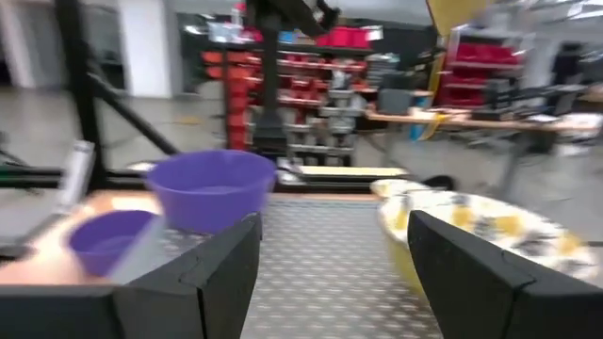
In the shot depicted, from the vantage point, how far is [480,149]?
433.9 cm

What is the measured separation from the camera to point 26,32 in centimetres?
420.8

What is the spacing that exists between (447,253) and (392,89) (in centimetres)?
237.7

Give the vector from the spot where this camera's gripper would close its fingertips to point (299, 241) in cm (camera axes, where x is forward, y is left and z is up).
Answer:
(16.2, 1.3, -4.3)

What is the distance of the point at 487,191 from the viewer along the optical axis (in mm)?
2902

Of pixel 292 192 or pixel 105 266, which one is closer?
pixel 105 266

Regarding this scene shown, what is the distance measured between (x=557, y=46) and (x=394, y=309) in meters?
5.512

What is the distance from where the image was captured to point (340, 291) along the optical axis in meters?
0.217

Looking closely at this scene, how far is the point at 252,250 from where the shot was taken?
0.092 metres

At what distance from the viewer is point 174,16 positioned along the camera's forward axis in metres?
4.609

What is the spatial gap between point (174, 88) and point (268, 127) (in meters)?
4.926

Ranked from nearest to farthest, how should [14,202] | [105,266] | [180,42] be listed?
1. [105,266]
2. [14,202]
3. [180,42]

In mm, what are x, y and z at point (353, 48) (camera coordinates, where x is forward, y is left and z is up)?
(2211, -373, 902)

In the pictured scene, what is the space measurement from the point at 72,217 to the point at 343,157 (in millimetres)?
1992

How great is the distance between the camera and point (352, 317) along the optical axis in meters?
0.195

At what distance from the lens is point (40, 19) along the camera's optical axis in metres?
4.270

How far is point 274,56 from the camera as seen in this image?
59.8cm

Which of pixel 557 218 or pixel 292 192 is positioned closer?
pixel 292 192

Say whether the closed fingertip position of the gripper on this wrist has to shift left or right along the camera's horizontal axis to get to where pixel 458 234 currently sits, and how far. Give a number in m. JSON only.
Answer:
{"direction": "right", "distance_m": 0.032}

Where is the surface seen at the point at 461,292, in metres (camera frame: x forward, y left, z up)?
(0.075, -0.039, -0.030)

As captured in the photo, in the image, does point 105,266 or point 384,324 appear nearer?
point 384,324

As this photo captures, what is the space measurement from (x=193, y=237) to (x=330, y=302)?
0.431ft

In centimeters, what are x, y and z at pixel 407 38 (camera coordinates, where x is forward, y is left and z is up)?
(372.7, -128.9, 165.2)

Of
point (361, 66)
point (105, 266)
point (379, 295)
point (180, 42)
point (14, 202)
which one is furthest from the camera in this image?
point (180, 42)

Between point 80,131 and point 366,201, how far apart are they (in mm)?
586

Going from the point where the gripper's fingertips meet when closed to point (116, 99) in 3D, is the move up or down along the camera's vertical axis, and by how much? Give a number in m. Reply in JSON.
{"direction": "up", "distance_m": 0.165}

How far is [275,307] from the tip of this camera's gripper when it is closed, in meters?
0.117
